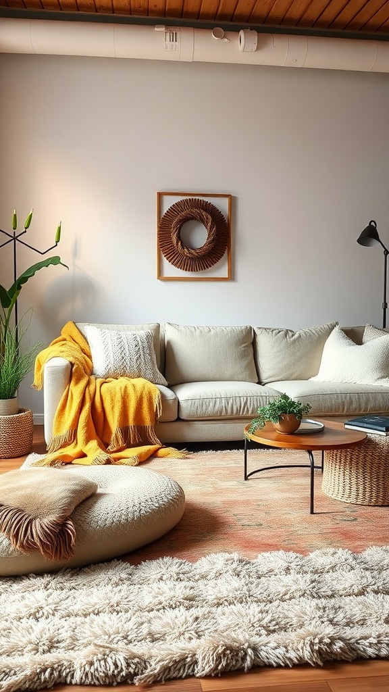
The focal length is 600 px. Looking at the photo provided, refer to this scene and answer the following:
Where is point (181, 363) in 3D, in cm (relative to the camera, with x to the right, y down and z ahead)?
(-10, 13, 442)

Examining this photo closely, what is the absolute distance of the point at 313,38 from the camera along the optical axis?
4605 mm

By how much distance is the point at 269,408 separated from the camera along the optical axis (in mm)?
2885

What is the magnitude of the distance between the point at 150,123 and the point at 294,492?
10.5 ft

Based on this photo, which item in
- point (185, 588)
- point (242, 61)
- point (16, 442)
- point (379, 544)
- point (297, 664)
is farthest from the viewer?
point (242, 61)

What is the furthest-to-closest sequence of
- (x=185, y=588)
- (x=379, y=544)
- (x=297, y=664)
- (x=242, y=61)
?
1. (x=242, y=61)
2. (x=379, y=544)
3. (x=185, y=588)
4. (x=297, y=664)

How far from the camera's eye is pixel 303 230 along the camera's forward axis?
5.04 metres

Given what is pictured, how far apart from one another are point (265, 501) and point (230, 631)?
1.27 metres

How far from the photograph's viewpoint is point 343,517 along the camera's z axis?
8.82 ft

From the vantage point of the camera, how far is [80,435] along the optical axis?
3.67 m

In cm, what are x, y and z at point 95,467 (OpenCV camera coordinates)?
(-46, 57, 284)

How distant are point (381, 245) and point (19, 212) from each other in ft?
9.89

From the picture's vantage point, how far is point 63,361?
3.76 m

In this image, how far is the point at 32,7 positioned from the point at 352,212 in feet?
9.68

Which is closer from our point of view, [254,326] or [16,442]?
[16,442]

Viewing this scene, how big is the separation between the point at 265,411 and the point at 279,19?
3344mm

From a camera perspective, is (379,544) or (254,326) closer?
(379,544)

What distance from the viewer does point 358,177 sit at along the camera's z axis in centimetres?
509

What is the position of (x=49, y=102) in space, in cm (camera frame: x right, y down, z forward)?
(-114, -191, 474)

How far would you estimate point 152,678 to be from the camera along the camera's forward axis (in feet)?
4.88

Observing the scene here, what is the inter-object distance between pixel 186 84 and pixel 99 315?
198cm

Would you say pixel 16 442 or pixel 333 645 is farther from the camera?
pixel 16 442

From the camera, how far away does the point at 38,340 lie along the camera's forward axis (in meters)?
4.83
